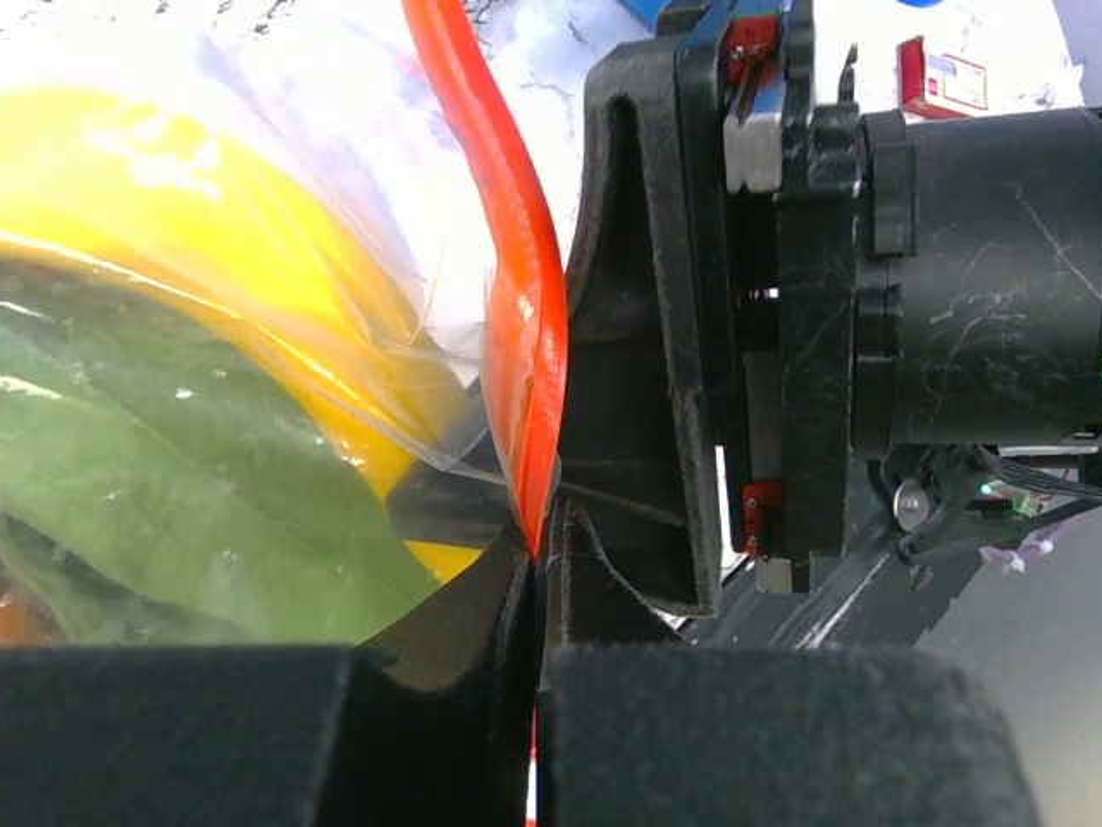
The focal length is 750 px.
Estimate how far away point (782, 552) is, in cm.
13.3
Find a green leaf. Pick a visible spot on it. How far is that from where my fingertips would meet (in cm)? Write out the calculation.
Where the fingertips would meet: at (545, 515), depth ~ 14.9 cm
Green leaf: at (100, 421), depth ~ 23.2 cm
Forward = object depth - fingertip depth = 23.2 - 14.9 = 8.3 cm
Right of the fingertips ~ -14.4 cm
Down from the fingertips ~ -1.9 cm
Total distance = sqrt(forward**2 + right**2 + down**2) = sqrt(8.3**2 + (-14.4)**2 + (-1.9)**2) = 16.7 cm
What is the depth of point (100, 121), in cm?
23.0
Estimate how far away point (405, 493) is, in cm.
17.6
